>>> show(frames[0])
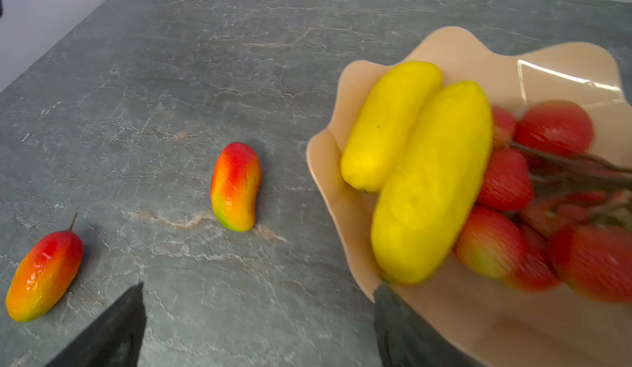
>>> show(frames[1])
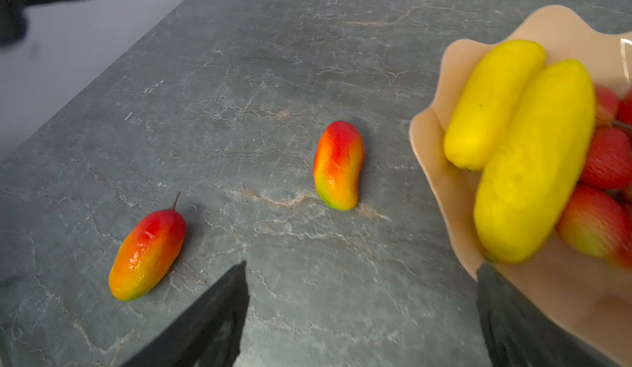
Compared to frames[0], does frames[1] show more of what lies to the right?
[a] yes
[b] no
[b] no
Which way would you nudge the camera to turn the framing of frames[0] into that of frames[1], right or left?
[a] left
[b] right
[a] left
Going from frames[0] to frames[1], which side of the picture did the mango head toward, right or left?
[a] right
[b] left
[a] right
